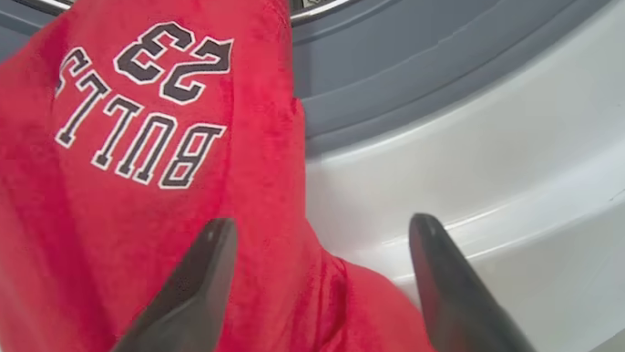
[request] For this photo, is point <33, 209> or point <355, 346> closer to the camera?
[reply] point <33, 209>
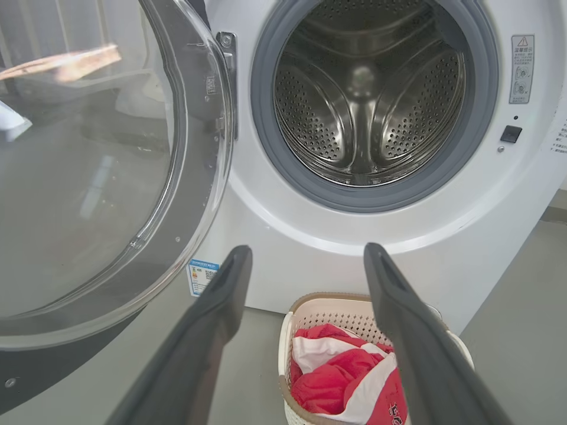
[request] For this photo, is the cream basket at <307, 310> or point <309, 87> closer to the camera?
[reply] the cream basket at <307, 310>
